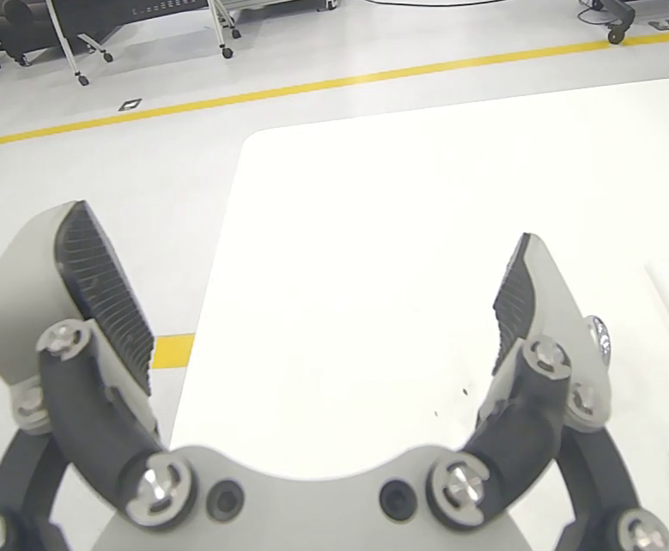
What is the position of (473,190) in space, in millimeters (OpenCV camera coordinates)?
(136, -82, 396)

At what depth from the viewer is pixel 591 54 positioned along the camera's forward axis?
75.73 inches

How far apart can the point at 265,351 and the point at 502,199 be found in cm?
25.5

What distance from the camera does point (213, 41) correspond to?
2.791 meters

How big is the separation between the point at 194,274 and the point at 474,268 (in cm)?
122.2

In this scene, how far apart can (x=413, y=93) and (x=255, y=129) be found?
0.809m

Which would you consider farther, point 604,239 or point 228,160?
point 228,160

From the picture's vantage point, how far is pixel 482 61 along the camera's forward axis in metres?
2.054

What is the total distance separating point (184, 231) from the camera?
155.5 centimetres

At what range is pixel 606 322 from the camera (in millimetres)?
300

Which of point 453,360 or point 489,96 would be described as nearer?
point 453,360

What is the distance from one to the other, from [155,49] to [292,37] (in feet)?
3.621

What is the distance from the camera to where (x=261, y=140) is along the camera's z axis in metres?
0.497

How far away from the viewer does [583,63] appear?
1.891m

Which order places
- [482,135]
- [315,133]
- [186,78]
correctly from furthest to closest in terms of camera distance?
[186,78], [315,133], [482,135]

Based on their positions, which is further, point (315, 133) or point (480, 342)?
point (315, 133)

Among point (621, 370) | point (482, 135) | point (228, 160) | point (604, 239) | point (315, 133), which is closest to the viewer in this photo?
point (621, 370)

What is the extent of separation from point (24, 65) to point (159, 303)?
3343 millimetres

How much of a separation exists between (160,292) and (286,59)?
5.825ft

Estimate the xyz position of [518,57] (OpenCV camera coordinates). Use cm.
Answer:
(97.1, -113.5, 202.3)

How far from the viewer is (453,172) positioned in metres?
0.417

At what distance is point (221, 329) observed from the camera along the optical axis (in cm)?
34.3

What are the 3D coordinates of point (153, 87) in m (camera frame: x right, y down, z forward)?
(-1.155, -1.184, 2.425)
